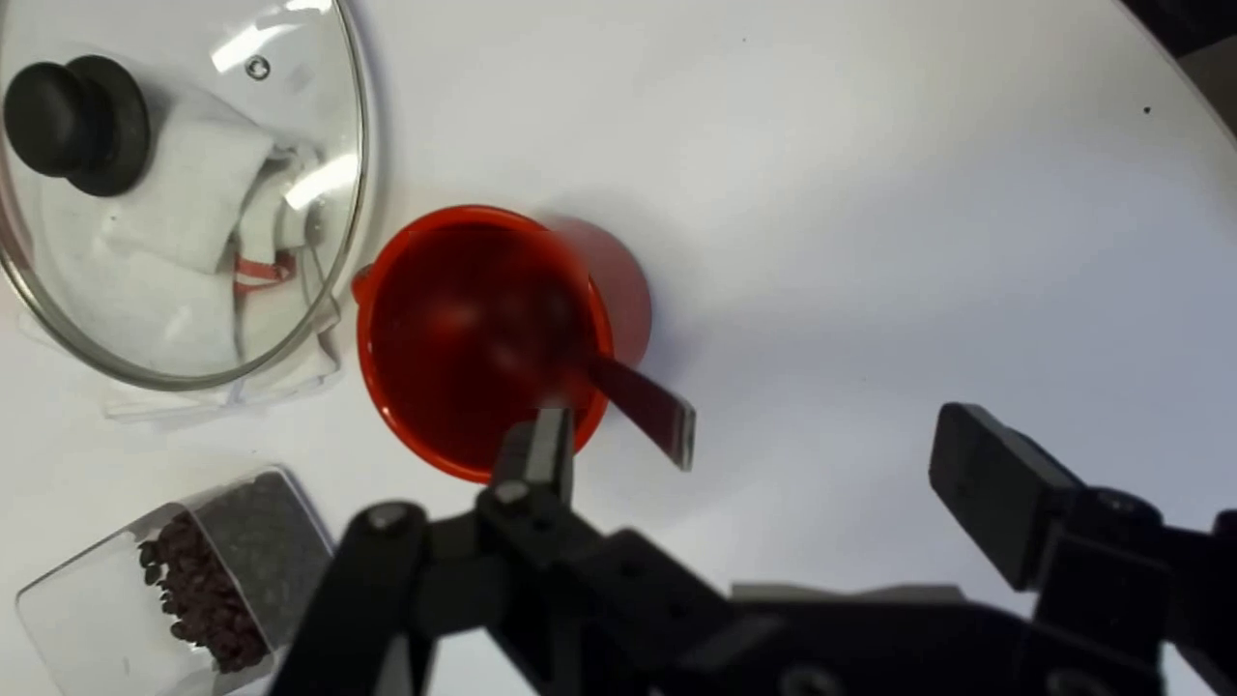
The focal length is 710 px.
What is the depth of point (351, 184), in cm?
31.9
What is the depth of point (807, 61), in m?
0.254
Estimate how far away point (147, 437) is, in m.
0.394
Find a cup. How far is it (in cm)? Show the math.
Pixel: (491, 293)
Edges: (364, 378), (647, 284)
Apparent span = √((647 − 364)² + (378 − 284)²) = 298 px
Real span ≈ 11.0 cm
Depth = focal length × real span / apparent span = 710 × 11.0 / 298 = 26.2 cm
